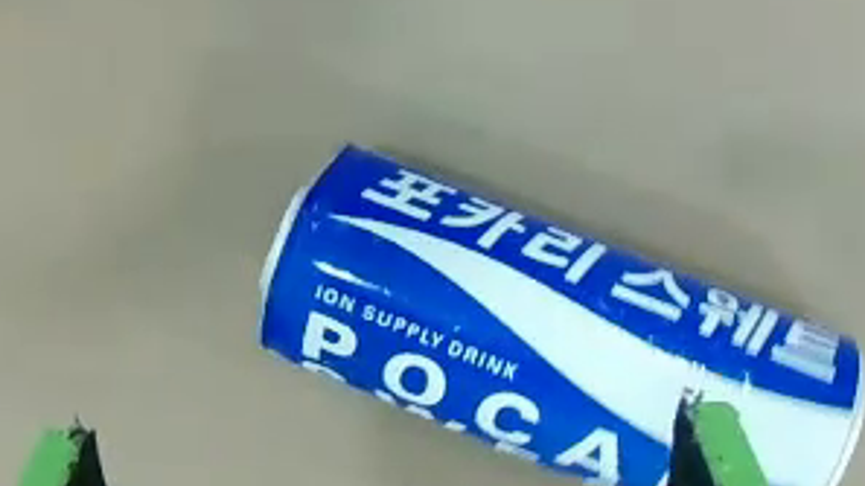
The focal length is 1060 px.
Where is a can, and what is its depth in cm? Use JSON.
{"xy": [546, 341], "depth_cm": 21.1}
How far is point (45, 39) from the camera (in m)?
0.293
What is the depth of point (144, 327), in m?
0.290
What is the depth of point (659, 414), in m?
0.206
